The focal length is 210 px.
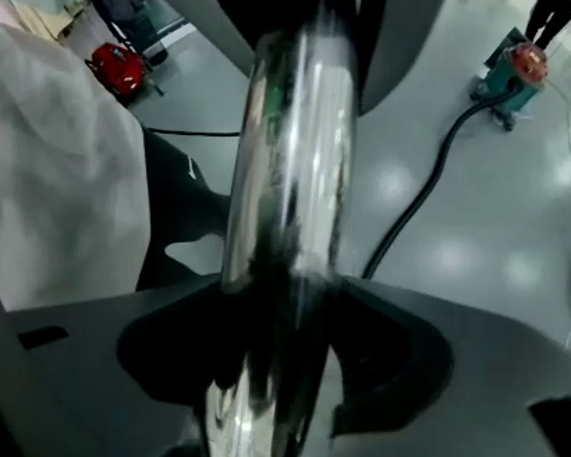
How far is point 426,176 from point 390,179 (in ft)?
0.645

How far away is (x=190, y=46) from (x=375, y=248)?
209.4cm

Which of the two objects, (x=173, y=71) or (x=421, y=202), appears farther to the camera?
(x=173, y=71)

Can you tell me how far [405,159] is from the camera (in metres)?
0.939

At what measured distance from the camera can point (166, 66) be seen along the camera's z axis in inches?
50.42

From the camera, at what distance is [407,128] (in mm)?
960

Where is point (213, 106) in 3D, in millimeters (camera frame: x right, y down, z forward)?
(-460, -750, 1132)

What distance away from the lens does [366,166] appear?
0.960m

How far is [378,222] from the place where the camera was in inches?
36.06

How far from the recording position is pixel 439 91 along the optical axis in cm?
96.5

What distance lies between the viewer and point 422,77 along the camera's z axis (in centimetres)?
99.3

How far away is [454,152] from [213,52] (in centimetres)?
183.6

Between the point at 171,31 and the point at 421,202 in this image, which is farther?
the point at 171,31

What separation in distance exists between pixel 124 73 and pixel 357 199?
66.31 inches

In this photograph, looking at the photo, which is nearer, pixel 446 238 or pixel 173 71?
pixel 446 238

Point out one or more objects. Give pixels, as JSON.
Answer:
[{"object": "red vacuum cleaner", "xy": [520, 77]}, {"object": "wand", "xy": [294, 188]}]

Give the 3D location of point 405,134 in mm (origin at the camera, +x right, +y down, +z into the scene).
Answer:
(653, -472, 956)

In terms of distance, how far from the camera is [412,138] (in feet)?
3.109
